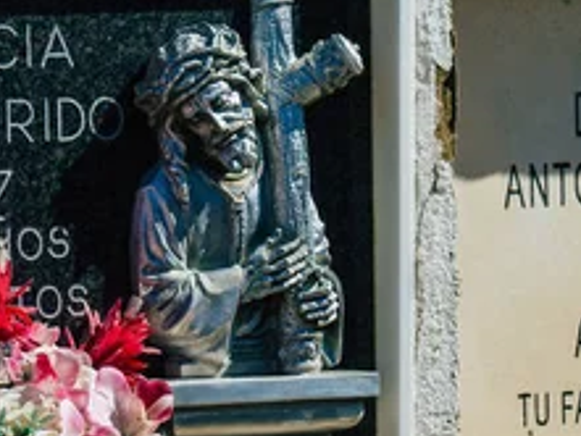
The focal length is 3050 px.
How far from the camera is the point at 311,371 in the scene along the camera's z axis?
533cm

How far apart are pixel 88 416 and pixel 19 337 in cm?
20

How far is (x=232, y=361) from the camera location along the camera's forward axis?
5.29 metres

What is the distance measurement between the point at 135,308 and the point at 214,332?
0.15m

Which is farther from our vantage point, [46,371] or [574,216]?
[574,216]

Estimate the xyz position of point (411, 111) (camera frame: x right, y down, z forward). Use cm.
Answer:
(21, -19, 538)

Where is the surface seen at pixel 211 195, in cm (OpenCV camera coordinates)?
(-14, -4, 525)

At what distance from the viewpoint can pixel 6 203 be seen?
5.14m

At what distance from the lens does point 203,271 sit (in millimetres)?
5242

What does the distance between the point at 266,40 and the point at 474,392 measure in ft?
3.04

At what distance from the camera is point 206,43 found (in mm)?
5226

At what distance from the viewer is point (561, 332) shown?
233 inches

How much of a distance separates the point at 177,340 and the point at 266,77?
1.60ft

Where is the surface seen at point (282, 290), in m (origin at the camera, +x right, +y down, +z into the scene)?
(-0.01, 0.13, 5.30)

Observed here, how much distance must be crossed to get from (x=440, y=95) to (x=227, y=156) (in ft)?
1.68

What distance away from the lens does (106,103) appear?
5.22 metres

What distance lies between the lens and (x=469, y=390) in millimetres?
5838

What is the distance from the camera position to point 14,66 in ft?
16.9

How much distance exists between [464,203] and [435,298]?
327mm

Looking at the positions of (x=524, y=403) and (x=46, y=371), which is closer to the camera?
(x=46, y=371)
